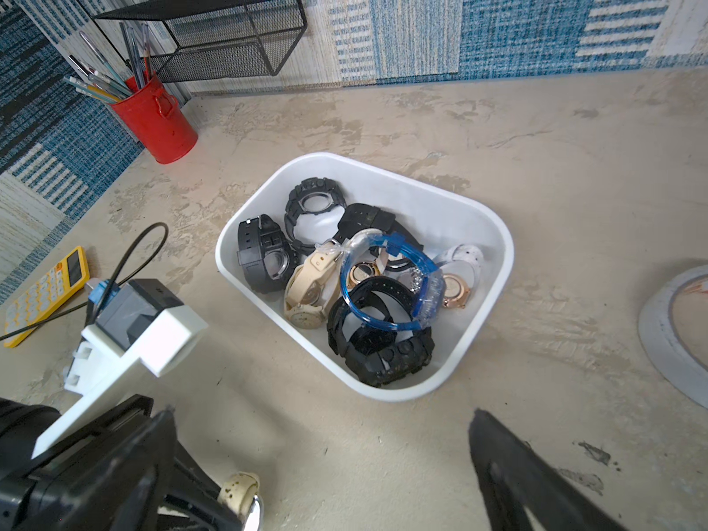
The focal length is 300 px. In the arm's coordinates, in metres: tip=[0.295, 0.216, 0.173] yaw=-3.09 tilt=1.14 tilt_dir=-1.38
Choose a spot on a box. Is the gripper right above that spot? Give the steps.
Box: at (409, 184)
Spot straight below the gripper: (389, 476)
Gap right in the image ≈ 0.052 m
Gap up in the image ≈ 0.201 m
Image right, in the arm's axes = (cos(yaw), sin(yaw)) = (cos(-3.09), sin(-3.09)) = (-0.999, -0.052)
Image up, in the arm's axes = (-sin(yaw), cos(yaw)) = (0.052, -0.999)
Move = gap right · image right + gap up · image up = 0.052 · (-0.999, -0.052) + 0.201 · (0.052, -0.999) = (-0.041, -0.204) m
Goal = tip + move = (0.295, 0.216) + (-0.041, -0.204) = (0.254, 0.012) m
Distance to move = √((-0.041)² + (-0.204)²) = 0.208 m
Lined up (within 0.02 m)? 0.208 ≥ 0.02, so no
